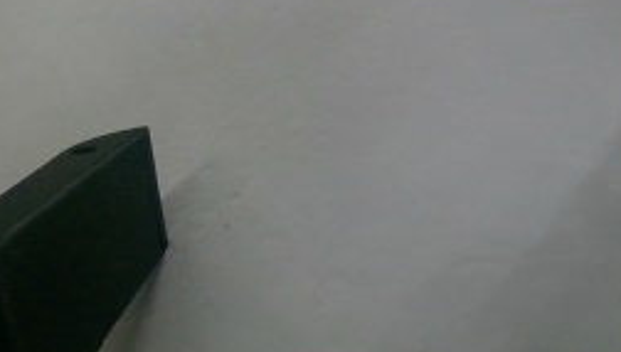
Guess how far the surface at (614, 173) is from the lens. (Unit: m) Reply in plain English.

The surface at (614, 173) is at a depth of 0.097 meters.

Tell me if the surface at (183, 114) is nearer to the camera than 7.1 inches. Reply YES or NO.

YES.

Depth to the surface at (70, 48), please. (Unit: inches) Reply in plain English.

In this image, the depth of the surface at (70, 48) is roughly 4.7 inches.

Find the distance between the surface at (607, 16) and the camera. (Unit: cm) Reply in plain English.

The camera is separated from the surface at (607, 16) by 11.1 centimeters.

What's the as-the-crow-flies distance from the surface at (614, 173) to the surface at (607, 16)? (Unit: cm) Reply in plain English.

Going straight from the surface at (614, 173) to the surface at (607, 16) covers 3.9 centimeters.

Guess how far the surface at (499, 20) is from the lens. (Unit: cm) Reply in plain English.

Measured from the camera, the surface at (499, 20) is 11.3 centimeters away.

